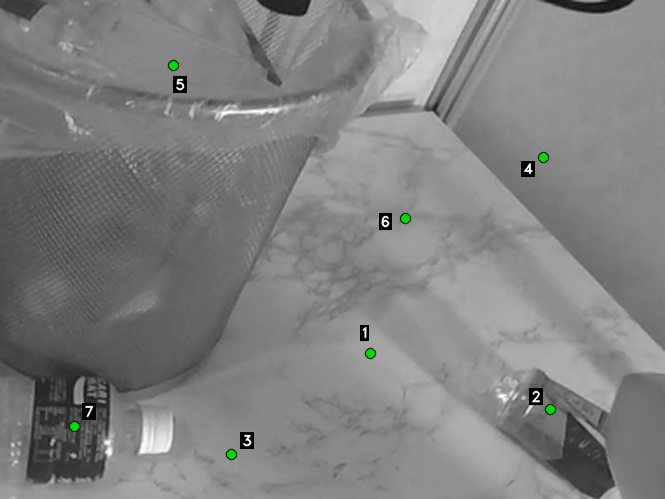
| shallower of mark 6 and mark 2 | Mark 2 |
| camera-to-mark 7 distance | 407 millimeters |
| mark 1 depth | 610 millimeters |
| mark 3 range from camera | 497 millimeters |
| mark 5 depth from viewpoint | 333 millimeters |
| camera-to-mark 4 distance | 904 millimeters |
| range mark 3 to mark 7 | 129 millimeters |
